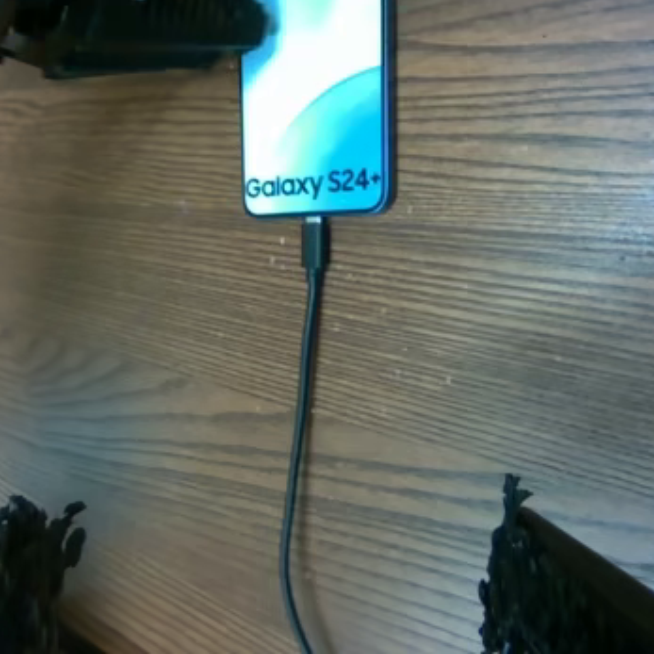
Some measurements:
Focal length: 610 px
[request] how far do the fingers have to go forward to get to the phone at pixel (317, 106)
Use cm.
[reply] 19.8
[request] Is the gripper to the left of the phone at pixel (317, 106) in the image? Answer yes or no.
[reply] yes
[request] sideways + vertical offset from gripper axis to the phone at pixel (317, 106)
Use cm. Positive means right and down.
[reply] (1.4, -4.3)
